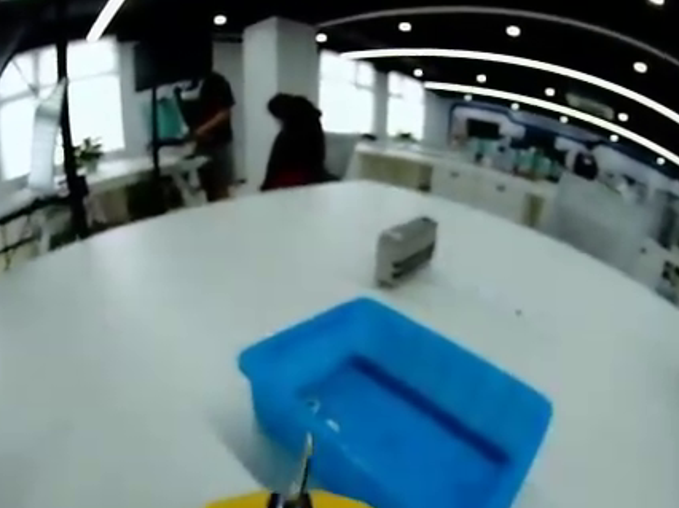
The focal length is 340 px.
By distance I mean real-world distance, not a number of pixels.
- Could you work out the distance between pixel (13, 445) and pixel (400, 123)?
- Around 20.3 ft, point to point.
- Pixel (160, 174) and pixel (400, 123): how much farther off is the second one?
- 13.3 ft behind.
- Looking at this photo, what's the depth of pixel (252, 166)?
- Pixel (252, 166) sits about 12.8 ft away.
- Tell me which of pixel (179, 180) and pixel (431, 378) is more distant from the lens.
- I'd go with pixel (179, 180).
